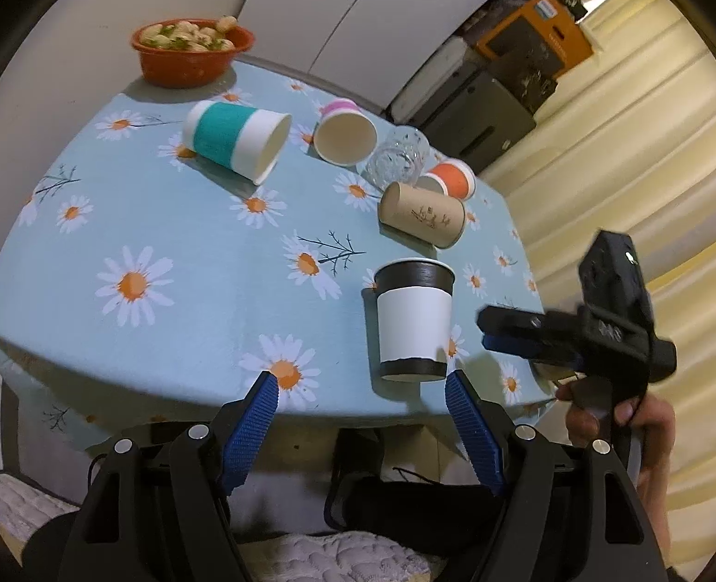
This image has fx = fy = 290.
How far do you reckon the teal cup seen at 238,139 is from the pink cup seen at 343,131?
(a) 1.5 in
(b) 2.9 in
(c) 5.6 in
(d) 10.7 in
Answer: c
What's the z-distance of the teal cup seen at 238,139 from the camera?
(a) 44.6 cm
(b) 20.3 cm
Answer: b
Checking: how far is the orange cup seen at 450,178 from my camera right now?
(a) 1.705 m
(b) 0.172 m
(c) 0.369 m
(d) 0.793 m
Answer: c
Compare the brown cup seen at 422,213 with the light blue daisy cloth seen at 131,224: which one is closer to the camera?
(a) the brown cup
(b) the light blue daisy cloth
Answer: b
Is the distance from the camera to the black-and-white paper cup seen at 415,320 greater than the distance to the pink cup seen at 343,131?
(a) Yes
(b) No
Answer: b
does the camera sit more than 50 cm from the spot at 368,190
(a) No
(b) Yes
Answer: a
